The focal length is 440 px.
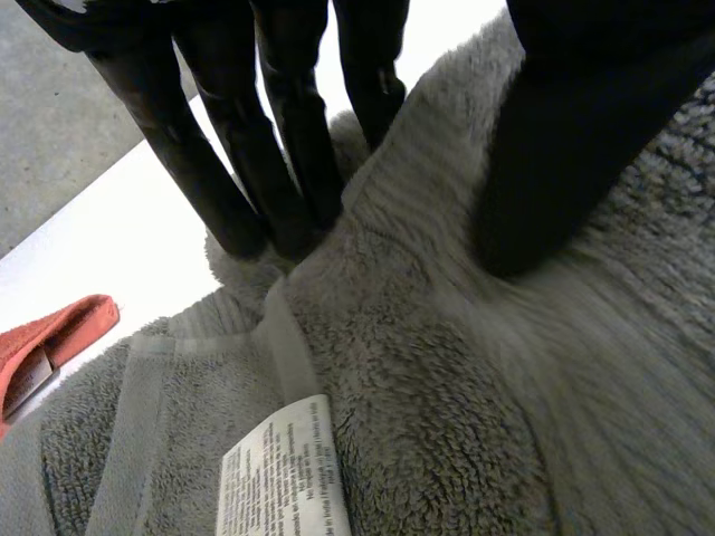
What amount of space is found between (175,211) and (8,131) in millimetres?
260

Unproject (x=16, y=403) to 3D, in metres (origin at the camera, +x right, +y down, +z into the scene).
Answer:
(-0.184, 0.071, 0.234)

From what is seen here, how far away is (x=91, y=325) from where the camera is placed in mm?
257

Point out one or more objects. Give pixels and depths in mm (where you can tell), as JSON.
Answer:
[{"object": "white care label", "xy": [280, 468]}, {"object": "towel", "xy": [448, 390]}, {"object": "orange cloth", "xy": [56, 335], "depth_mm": 257}]

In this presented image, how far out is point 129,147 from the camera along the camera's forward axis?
520mm

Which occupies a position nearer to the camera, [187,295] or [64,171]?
[187,295]

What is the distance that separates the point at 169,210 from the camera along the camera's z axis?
1.127 ft

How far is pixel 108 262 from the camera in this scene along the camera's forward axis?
325 millimetres

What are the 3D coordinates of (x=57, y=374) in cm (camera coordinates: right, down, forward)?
(-16.9, 5.8, 24.5)

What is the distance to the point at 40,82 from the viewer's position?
449mm

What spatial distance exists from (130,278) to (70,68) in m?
0.32

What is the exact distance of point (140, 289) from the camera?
275 mm

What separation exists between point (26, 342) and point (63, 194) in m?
0.31

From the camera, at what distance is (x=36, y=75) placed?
0.45 meters

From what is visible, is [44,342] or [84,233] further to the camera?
[84,233]

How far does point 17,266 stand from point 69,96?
0.627ft

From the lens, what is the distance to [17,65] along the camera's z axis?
43.4cm

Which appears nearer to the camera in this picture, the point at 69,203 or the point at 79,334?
the point at 79,334
